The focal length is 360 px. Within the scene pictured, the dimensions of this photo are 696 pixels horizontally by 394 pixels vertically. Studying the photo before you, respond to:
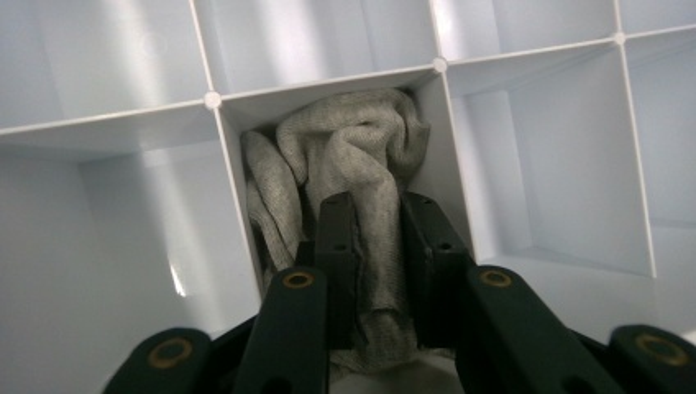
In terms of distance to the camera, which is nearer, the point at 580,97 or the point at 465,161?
the point at 580,97

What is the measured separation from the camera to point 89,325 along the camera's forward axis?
4.44 inches

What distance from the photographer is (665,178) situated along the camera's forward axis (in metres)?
0.156

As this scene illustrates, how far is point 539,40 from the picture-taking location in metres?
0.138

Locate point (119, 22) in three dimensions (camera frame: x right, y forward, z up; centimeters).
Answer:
(-8.1, 12.6, 6.3)

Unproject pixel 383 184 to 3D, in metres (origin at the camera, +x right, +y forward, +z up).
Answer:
(0.009, 0.086, 0.003)

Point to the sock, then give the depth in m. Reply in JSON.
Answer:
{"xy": [353, 164], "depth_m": 0.086}

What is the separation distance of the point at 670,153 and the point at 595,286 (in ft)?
0.276

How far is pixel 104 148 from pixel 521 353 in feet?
0.404

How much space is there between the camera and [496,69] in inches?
4.44

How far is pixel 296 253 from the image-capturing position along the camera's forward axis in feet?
0.293

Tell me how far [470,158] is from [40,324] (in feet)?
0.515

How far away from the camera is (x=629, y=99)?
107 mm

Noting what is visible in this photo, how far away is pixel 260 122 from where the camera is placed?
9.9 centimetres

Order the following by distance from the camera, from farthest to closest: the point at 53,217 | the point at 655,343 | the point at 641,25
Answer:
the point at 641,25
the point at 53,217
the point at 655,343

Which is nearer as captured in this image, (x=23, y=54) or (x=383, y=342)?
(x=383, y=342)

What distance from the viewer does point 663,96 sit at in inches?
5.84

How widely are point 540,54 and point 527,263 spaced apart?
8.3 cm
